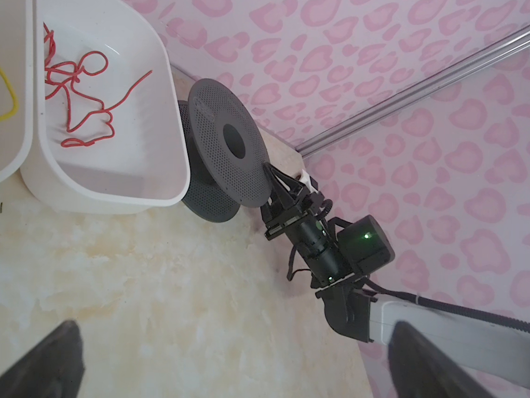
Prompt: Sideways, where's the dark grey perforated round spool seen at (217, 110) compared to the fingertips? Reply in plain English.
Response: Best guess: 1.6 centimetres left.

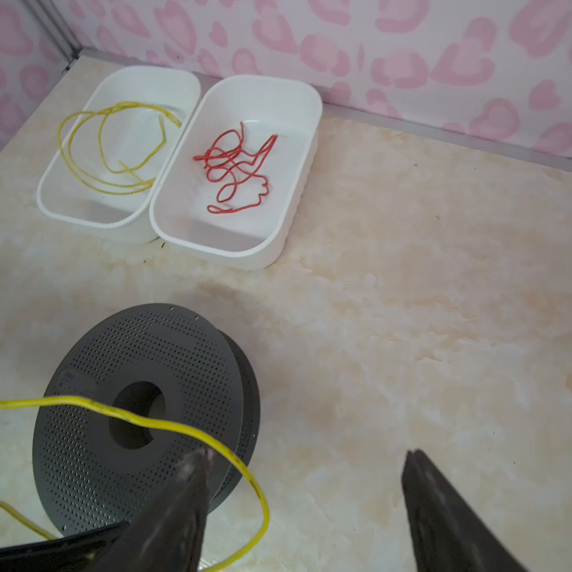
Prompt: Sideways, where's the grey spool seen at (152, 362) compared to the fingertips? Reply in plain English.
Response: Best guess: 14.3 centimetres left.

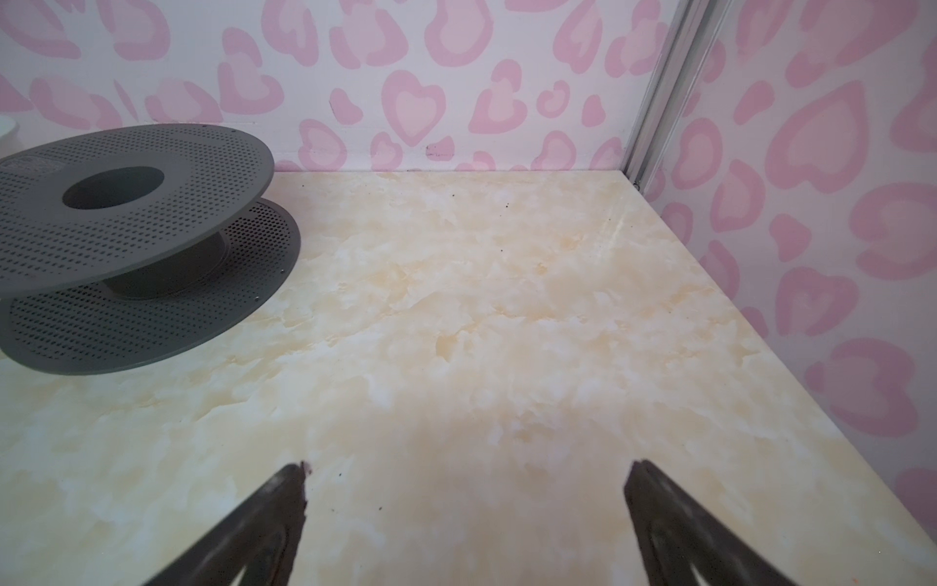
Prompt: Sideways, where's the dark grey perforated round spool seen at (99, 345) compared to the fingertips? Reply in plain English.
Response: Best guess: 23.9 centimetres left.

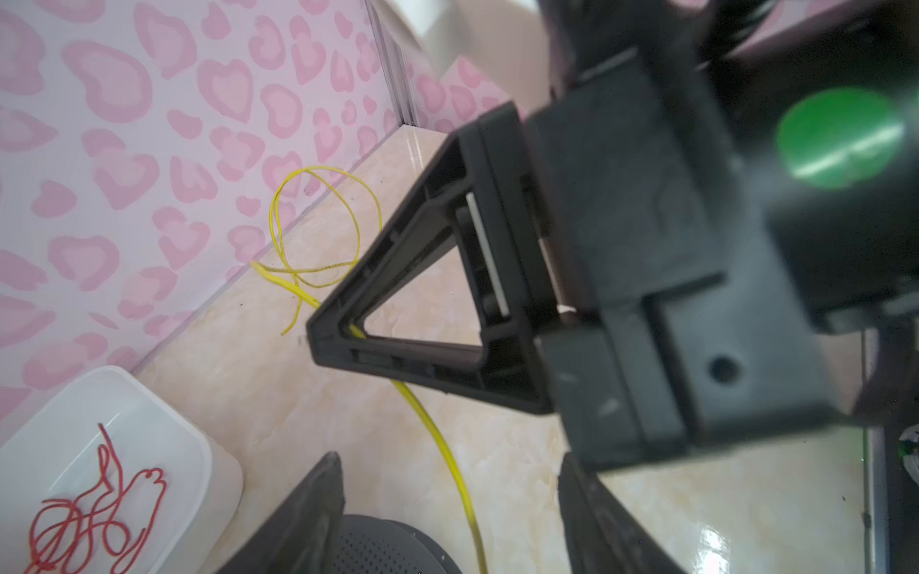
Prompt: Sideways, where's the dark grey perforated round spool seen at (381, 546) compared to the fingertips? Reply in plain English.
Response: Best guess: 4.4 centimetres left.

